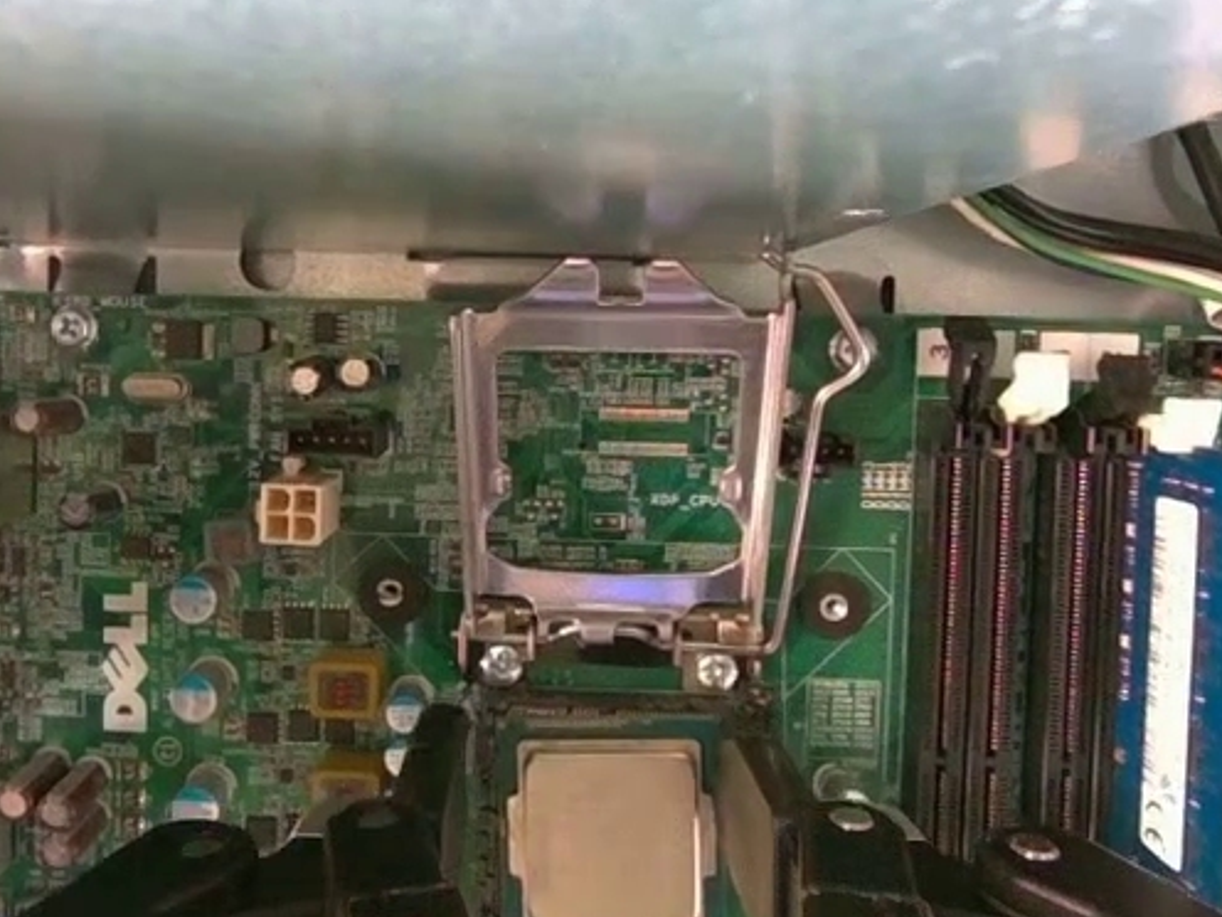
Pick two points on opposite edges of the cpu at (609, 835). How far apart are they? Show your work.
True size ≈ 3.1 cm
Edges: (511, 835), (700, 835)
Size in pixels = 700 − 511 = 189 px
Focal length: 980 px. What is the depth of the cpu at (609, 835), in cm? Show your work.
Depth = focal length × true size ÷ size in pixels = 980 × 3.1 ÷ 189 = 16.1 cm
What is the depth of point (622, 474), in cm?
16.5
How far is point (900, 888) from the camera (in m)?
0.095
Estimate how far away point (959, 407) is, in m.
0.152
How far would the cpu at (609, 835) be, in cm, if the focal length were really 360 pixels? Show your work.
Depth = focal length × true size ÷ size in pixels = 360 × 3.1 ÷ 189 = 5.9 cm
